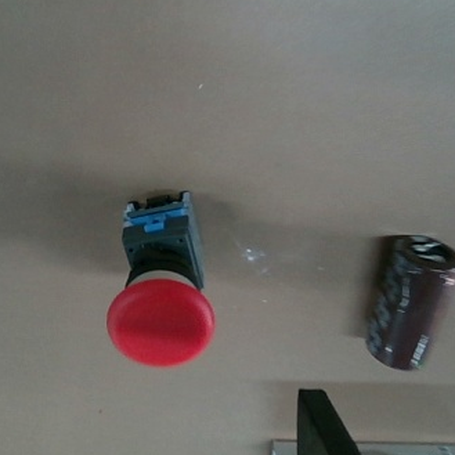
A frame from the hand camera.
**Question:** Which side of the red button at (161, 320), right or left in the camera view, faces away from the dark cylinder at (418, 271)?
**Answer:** left

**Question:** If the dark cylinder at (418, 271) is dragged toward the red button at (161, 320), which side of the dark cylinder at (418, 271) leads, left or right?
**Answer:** left

